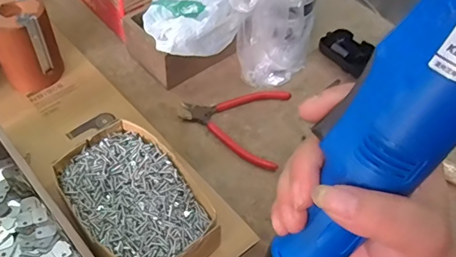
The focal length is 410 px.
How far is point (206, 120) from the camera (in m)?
0.537
